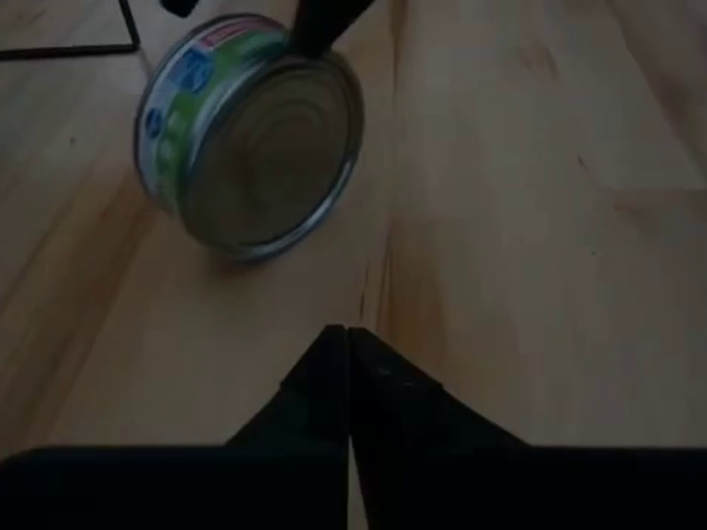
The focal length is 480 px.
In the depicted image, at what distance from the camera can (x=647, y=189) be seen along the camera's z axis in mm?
218

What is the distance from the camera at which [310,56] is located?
154 millimetres

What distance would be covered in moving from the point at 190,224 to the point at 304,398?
107 millimetres

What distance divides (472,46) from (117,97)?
22.7 cm

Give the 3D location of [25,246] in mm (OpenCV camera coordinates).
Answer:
(-154, -9, 211)

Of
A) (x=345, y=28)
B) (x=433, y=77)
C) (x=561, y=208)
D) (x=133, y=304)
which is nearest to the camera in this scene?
(x=345, y=28)

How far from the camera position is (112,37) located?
34.7cm

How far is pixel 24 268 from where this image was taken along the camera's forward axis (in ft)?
0.663

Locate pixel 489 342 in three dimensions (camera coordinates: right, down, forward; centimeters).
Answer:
(4.7, 2.7, 17.2)

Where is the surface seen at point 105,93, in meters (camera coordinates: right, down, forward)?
(-0.161, -0.111, 0.296)

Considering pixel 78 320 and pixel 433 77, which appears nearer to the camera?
pixel 78 320

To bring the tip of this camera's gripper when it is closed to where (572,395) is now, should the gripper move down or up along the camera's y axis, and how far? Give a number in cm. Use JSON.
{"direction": "down", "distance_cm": 2.2}

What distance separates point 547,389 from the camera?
0.527 ft

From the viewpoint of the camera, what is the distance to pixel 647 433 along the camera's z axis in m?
0.151

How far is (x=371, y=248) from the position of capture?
0.202m

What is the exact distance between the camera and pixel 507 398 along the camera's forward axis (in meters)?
0.159

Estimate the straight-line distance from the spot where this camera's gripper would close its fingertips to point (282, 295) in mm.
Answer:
84

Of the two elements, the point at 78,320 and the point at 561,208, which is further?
the point at 561,208

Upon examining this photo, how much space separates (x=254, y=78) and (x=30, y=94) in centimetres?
24.8

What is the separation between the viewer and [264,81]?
14.8 cm

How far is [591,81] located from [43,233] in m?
0.297

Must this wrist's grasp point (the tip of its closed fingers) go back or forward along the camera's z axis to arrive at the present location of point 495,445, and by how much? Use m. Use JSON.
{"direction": "back", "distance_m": 0.051}

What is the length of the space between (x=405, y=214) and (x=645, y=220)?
0.320 ft

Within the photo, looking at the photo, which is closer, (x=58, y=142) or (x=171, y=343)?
(x=171, y=343)

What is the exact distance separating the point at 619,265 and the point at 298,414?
0.168m

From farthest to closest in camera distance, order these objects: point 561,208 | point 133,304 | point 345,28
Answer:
point 561,208
point 133,304
point 345,28

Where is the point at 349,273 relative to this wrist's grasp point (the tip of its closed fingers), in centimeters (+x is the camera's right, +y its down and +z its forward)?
(-0.2, -1.7, 8.4)
